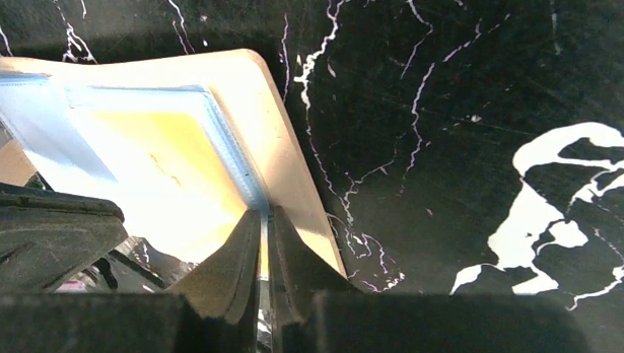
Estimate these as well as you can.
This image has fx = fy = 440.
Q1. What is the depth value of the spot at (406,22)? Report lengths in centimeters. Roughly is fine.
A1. Close to 9 cm.

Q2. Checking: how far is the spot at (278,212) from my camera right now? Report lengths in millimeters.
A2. The spot at (278,212) sits about 133 mm away.

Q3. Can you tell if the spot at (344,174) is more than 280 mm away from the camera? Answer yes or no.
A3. No

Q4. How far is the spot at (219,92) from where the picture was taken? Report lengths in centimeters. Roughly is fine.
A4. I'd estimate 12 cm.

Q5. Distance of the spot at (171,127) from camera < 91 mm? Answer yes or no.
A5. No

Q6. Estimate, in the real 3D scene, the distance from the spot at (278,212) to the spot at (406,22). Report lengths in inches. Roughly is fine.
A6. Around 3 in, point to point.

